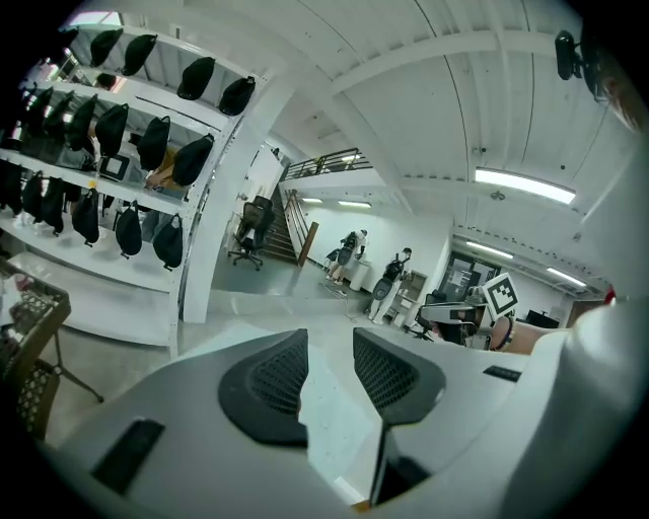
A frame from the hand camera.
measured depth of the spot at pixel (214, 307) (m): 1.37
true distance the spot at pixel (317, 119) to the spot at pixel (439, 246) (m): 6.25
the spot at pixel (405, 214) z distance from camera (m): 3.65
depth at the spot at pixel (359, 195) (m): 4.30
the spot at pixel (371, 125) depth (from camera) (m): 1.67
the spot at pixel (439, 246) camera depth (m): 2.99
depth to the spot at pixel (302, 276) (m): 3.21
